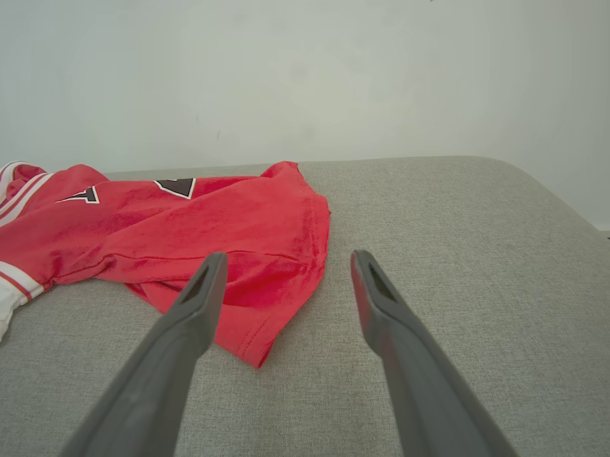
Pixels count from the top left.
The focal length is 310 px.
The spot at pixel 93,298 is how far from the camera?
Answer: 10.2 inches
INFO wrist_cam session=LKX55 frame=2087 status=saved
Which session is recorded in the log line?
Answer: LKX55
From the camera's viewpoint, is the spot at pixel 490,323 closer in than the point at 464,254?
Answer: yes
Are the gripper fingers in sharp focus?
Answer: No, the gripper fingers look blurry compared with the surface behind them.
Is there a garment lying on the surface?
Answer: Yes, a garment is lying there.
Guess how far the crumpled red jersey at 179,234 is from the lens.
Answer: 10.6 inches
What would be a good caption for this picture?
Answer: A robot gripper reaches toward a rumpled red jersey on a grey surface.
